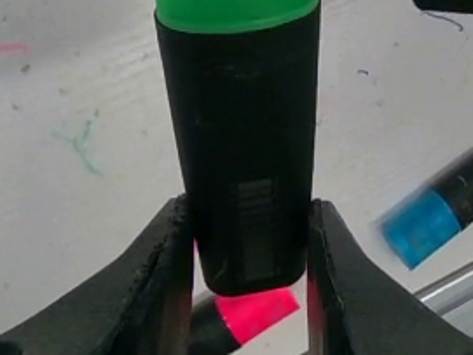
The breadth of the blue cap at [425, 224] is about 34 mm.
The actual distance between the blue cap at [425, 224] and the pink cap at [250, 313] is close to 93 mm.
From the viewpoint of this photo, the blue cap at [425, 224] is 329 mm away.
